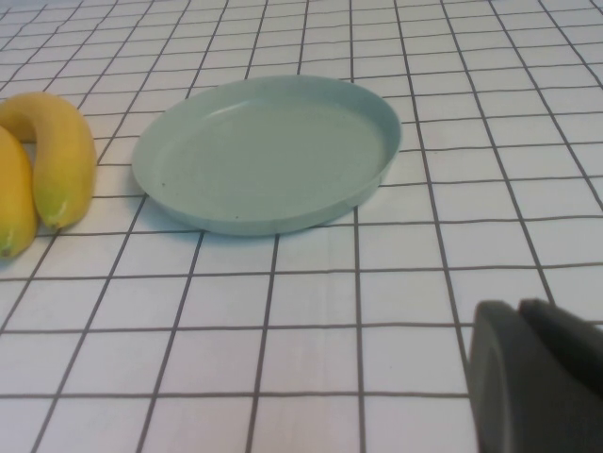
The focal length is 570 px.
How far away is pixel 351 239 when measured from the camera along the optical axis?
0.345 metres

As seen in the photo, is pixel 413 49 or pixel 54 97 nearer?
pixel 54 97

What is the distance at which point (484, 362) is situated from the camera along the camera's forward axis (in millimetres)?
111

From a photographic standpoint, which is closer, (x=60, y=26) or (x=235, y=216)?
(x=235, y=216)

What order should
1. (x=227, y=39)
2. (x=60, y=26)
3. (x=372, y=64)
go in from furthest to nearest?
1. (x=60, y=26)
2. (x=227, y=39)
3. (x=372, y=64)

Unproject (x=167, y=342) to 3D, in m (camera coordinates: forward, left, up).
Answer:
(0.296, 0.068, -0.053)

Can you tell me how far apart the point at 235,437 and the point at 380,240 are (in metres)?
0.147

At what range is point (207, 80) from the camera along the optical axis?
1.745ft

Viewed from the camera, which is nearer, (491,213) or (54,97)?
(491,213)

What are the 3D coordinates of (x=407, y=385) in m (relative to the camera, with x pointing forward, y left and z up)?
(0.264, -0.050, -0.067)

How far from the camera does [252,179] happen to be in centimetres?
39.5

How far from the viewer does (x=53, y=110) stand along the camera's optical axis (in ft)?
1.329

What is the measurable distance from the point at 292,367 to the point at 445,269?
0.105 metres

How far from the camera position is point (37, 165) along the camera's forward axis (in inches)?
14.33

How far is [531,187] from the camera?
37.0cm

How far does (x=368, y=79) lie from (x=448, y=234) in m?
0.215

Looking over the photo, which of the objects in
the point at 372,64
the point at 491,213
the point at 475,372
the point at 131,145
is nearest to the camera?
the point at 475,372

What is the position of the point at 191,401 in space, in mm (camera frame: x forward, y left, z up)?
(268, 50, -76)

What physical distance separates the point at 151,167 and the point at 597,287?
29.0cm

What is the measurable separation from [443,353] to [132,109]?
353mm

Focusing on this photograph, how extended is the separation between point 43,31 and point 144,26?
0.122 metres

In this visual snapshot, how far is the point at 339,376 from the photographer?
0.890 feet

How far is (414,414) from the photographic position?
0.252 metres
